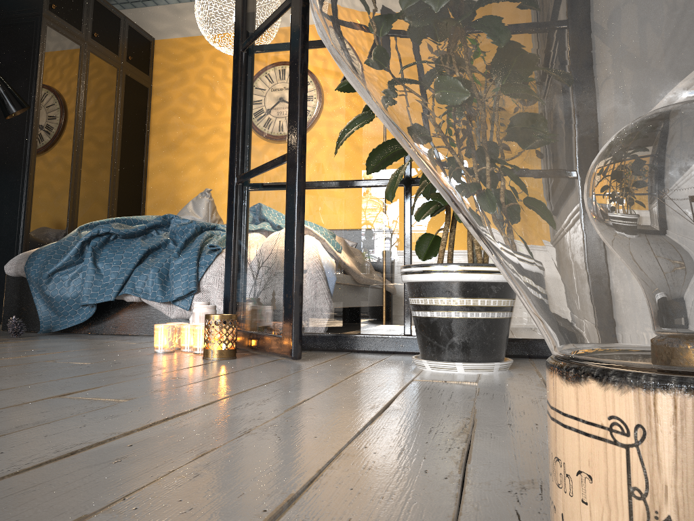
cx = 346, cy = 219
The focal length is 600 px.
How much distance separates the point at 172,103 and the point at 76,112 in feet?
3.69

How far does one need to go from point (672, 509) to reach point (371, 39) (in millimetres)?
242

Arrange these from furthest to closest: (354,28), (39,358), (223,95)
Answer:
(223,95) → (39,358) → (354,28)

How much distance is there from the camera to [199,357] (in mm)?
1954

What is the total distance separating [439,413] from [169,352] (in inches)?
51.6

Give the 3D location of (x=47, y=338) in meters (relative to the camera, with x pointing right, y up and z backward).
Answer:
(-1.35, -0.54, -2.70)

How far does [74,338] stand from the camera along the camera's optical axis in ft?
8.96

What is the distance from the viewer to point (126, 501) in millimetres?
570

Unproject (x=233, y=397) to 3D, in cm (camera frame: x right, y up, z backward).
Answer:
(-22, -35, -118)

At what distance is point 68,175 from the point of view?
4.50m

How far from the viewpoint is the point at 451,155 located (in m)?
0.29

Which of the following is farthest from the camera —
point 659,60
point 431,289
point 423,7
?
point 431,289

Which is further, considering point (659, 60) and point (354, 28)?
point (354, 28)

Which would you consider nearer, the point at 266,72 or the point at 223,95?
the point at 266,72

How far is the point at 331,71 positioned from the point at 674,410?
2261mm

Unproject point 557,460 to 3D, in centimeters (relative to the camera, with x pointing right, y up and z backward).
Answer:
(11, -12, -31)

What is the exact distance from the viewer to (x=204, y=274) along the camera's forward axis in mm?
2805

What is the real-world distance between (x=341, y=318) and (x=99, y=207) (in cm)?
330

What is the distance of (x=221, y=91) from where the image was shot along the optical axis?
5.50 m

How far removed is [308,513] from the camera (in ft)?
1.80

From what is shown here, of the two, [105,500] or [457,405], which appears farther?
[457,405]

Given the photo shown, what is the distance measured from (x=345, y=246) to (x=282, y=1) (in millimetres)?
924

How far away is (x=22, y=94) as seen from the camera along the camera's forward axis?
422cm
